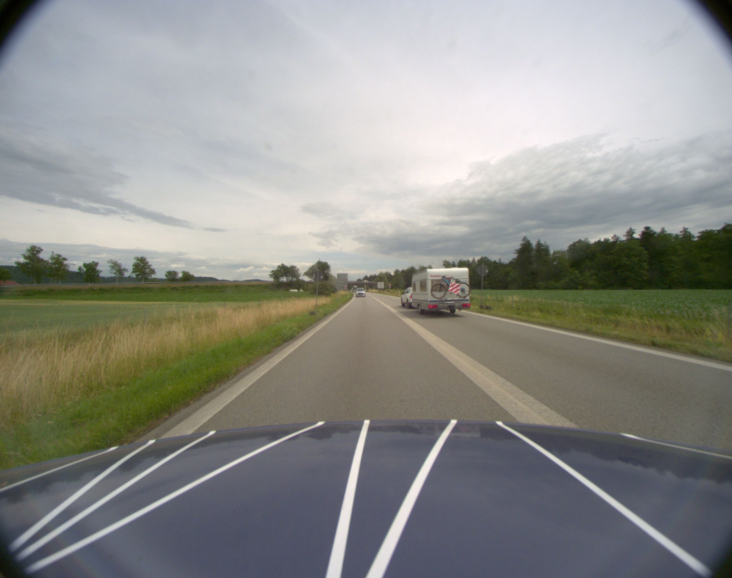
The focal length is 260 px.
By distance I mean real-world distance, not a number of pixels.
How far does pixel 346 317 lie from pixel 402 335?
21.6 ft

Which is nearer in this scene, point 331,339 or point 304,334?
point 331,339

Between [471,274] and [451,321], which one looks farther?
[451,321]

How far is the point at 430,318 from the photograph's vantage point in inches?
497

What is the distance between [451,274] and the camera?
35.2ft

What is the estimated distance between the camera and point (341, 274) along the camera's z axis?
2903 inches

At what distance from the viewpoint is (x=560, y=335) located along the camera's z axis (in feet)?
27.0

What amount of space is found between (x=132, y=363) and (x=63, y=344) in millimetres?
6739

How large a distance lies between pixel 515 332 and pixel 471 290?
215 cm

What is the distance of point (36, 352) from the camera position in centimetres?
781

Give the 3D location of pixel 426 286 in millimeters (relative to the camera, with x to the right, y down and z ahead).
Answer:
(2952, -282, 12834)

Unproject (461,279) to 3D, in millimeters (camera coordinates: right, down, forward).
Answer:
(3723, -481, 10238)

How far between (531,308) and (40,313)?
40753mm

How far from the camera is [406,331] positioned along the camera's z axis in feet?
32.5

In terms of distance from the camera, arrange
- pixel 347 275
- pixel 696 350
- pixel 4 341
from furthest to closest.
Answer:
pixel 347 275 > pixel 4 341 > pixel 696 350

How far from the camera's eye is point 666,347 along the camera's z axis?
7.60 meters

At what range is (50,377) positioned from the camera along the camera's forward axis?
15.8 feet

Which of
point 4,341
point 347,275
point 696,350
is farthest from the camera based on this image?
point 347,275

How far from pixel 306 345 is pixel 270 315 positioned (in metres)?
10.6

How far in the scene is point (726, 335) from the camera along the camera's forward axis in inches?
341

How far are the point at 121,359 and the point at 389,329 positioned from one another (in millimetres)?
8019

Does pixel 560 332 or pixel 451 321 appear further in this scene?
pixel 451 321

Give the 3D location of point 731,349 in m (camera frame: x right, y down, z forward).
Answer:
(9.52, 1.51, 6.73)
